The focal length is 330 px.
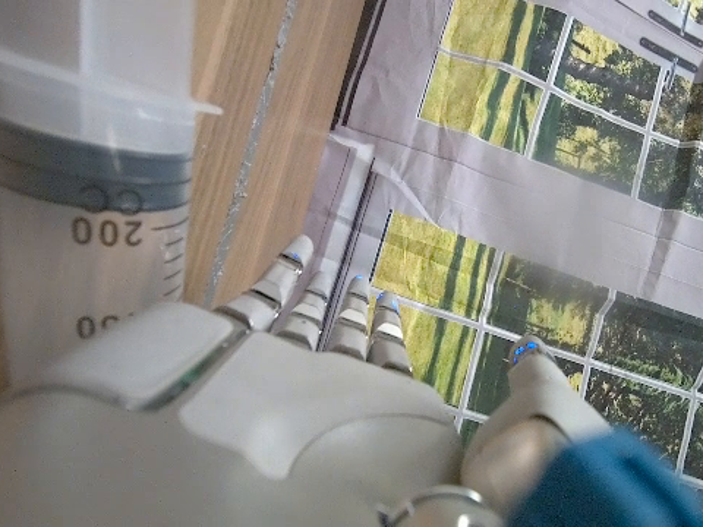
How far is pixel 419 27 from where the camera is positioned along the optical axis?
560 mm

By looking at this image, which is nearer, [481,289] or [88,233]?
[88,233]

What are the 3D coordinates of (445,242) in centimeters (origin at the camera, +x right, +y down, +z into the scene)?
(15.8, -3.2, 52.4)

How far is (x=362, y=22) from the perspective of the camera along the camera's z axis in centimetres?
57.8

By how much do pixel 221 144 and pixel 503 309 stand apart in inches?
18.21

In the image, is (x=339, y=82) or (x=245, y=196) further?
(x=339, y=82)

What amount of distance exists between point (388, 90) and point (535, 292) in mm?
401

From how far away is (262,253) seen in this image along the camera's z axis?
38.5cm

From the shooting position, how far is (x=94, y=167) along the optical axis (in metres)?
0.10

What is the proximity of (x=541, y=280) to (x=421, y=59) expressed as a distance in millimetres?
401

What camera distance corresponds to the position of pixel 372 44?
1.873 ft

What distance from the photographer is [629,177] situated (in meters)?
0.51

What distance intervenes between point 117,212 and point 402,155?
485mm

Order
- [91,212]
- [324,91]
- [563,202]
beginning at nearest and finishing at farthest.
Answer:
[91,212], [324,91], [563,202]

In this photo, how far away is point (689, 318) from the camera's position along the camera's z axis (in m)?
0.48

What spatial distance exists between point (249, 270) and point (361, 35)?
44.5cm

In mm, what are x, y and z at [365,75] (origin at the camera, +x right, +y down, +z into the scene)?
(28, -293, 566)

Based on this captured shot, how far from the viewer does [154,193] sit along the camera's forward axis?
11.2 centimetres

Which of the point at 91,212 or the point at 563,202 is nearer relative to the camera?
the point at 91,212

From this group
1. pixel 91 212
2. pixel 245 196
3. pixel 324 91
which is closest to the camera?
pixel 91 212

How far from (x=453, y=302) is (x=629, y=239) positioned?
31.9 cm

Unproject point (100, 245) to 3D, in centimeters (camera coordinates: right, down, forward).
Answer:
(-7.3, -0.5, 10.9)

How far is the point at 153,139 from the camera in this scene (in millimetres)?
106
